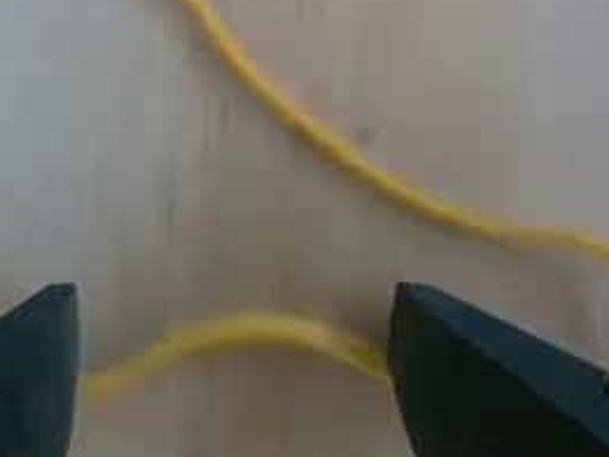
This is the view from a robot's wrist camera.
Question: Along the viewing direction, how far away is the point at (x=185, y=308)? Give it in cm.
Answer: 9.2 centimetres, roughly.

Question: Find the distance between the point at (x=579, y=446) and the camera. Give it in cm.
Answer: Somewhere near 6.4 centimetres.

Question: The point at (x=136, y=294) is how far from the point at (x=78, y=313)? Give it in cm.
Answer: Approximately 0.8 centimetres.

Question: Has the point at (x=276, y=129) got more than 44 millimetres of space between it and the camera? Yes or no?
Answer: Yes

